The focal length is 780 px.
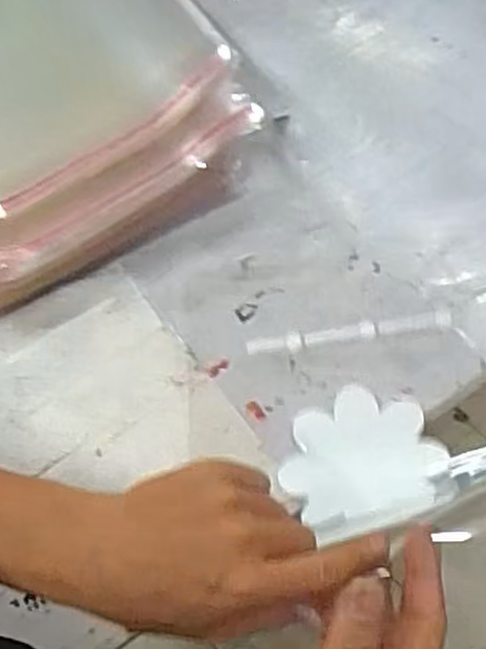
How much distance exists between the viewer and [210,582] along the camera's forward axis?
1.114ft

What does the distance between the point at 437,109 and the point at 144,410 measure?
36.6cm

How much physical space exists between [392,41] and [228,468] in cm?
49.9

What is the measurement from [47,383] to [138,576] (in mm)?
277

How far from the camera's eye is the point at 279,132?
2.250 feet

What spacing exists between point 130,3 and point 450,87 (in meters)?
0.283

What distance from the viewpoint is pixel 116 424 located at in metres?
0.574

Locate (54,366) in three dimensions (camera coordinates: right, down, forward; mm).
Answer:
(-144, 35, 606)

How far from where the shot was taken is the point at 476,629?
1.207 metres

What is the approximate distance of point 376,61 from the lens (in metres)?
0.728

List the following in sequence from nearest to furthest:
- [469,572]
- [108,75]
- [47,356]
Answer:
[47,356] < [108,75] < [469,572]

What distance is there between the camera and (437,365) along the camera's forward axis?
0.573m

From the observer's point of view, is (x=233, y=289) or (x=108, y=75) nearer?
(x=233, y=289)

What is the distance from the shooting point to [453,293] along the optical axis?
1.933ft

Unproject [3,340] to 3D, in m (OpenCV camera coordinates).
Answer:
(-0.188, 0.016, 0.626)

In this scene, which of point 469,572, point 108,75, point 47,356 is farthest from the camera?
point 469,572

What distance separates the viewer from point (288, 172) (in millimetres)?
670

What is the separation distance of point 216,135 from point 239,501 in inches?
13.79

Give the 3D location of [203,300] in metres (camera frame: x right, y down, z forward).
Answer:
(-0.031, -0.016, 0.624)

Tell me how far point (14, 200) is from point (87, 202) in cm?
5.5

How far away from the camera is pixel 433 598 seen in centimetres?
34.7

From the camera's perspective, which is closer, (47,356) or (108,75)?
(47,356)

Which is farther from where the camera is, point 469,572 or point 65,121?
point 469,572
